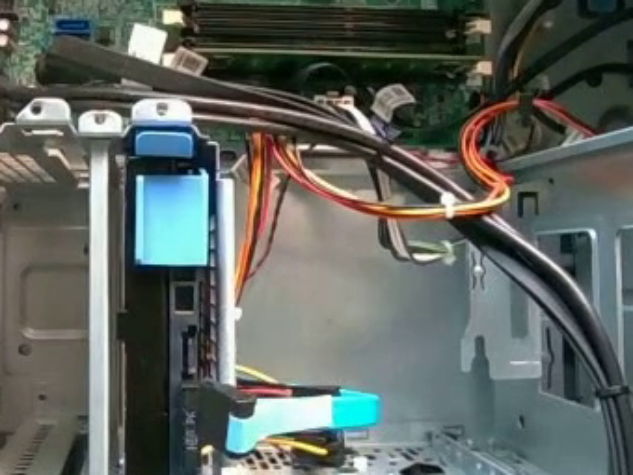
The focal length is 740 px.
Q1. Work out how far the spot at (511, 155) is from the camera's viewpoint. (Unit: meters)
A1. 0.385

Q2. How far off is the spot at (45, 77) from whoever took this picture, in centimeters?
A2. 31.6

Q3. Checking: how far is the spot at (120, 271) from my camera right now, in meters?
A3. 0.215

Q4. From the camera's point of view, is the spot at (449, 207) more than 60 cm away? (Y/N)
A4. N

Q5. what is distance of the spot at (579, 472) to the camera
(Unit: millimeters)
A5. 314

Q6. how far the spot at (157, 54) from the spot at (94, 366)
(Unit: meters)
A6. 0.131

